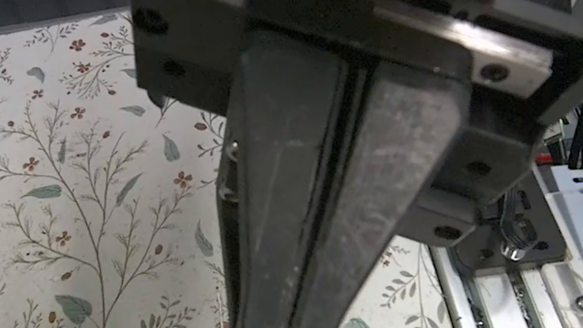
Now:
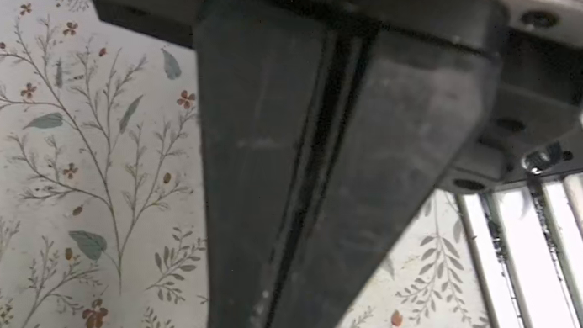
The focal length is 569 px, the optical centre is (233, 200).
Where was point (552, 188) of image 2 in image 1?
[530, 276]
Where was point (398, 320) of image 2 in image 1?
out of view
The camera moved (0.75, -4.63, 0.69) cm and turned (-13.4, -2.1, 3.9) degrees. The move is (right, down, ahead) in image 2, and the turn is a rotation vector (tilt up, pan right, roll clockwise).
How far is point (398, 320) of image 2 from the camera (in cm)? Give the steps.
In image 1: out of view, so can't triangulate
Depth ≈ 34.6 cm
